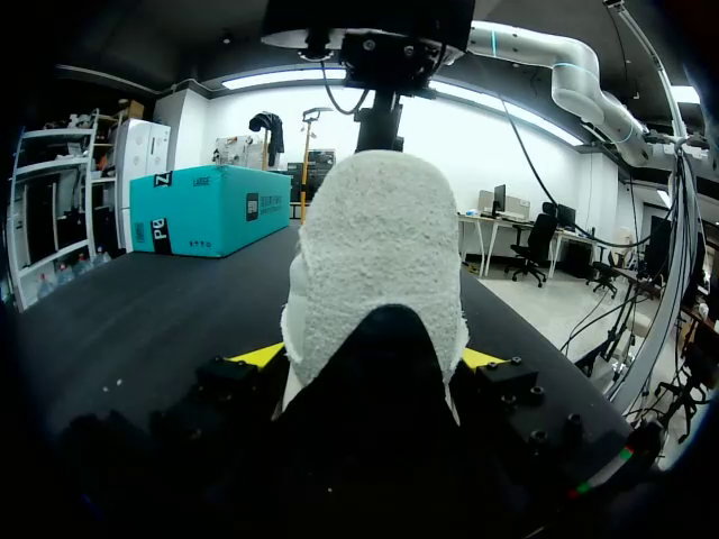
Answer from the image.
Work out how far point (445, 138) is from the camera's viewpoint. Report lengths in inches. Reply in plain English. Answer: Point (445, 138) lies at roughly 112.1 inches from the camera.
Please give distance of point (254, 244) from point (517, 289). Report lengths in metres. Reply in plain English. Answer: Point (254, 244) and point (517, 289) sit about 2.826 metres from each other.
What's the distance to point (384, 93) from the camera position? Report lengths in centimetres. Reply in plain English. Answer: Point (384, 93) sits 10.4 centimetres from the camera.
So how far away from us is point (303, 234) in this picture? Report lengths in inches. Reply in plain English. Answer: Point (303, 234) lies at roughly 3.2 inches from the camera.
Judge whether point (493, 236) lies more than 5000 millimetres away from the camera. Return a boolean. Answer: false
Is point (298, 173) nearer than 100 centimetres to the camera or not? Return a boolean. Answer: false
